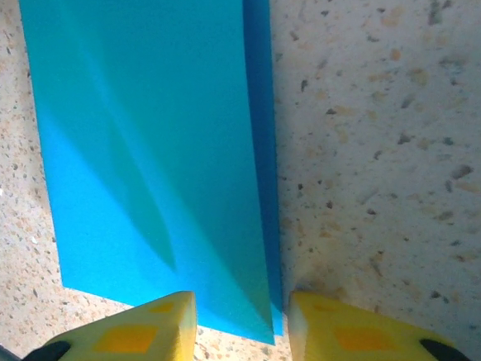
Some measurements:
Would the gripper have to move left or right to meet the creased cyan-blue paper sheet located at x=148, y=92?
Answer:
left
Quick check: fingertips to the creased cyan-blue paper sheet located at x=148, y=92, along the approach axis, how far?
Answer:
3.3cm
